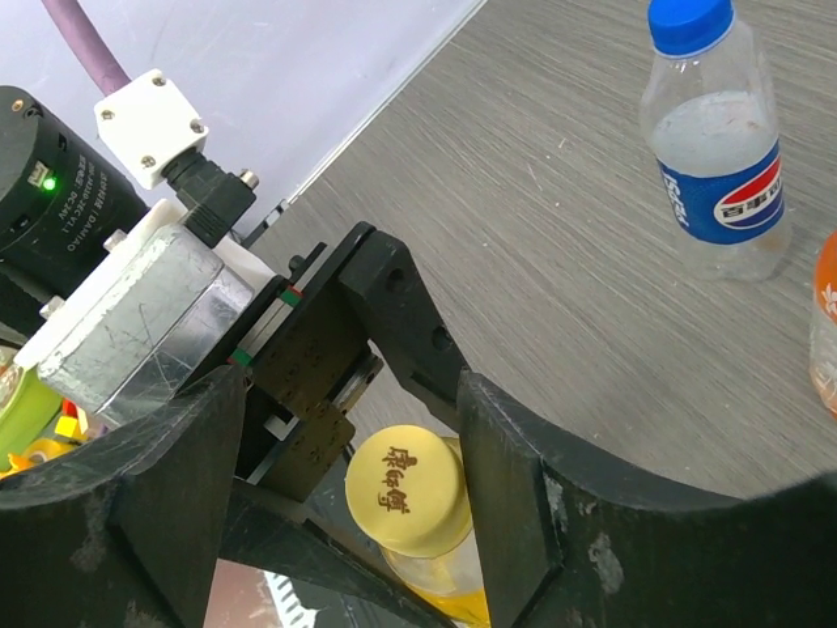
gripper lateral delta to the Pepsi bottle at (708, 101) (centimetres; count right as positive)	+16
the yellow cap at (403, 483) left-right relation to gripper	right
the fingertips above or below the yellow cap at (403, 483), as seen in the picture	above
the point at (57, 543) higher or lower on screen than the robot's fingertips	lower
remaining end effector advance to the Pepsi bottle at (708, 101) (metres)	0.16
